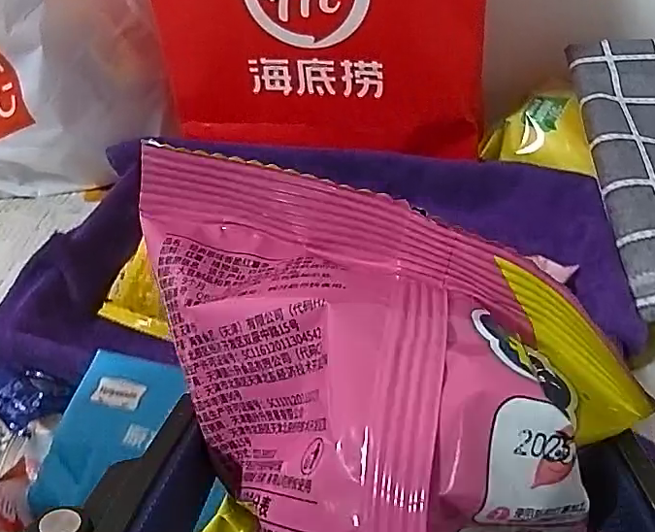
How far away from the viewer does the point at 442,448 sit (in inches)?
3.09

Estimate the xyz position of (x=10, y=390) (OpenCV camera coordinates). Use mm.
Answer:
(-168, 65, 278)

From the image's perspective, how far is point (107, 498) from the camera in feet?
0.271

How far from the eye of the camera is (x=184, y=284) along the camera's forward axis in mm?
101

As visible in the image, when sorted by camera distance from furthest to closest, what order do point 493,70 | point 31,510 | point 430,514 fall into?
point 493,70 → point 31,510 → point 430,514

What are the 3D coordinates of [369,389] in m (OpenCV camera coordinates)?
(0.006, 0.017, 0.082)

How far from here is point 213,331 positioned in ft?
0.314

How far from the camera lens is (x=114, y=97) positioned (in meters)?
0.424

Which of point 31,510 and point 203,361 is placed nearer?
point 203,361

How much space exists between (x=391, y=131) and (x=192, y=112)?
15.1cm

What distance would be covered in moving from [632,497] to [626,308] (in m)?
0.240

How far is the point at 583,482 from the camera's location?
0.091 meters

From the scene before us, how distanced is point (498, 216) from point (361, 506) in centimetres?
33.4

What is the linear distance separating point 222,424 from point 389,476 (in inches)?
1.19

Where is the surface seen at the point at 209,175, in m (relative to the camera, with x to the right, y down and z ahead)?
(-0.022, -0.016, 0.106)

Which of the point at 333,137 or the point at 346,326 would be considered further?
the point at 333,137

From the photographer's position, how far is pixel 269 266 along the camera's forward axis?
0.098 metres

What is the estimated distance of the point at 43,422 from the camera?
0.908 ft

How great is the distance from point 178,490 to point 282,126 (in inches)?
14.08

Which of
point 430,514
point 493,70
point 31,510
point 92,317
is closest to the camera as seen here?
point 430,514

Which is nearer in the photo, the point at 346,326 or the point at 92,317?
the point at 346,326

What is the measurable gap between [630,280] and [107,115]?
1.252 ft

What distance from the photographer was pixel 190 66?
0.403 meters
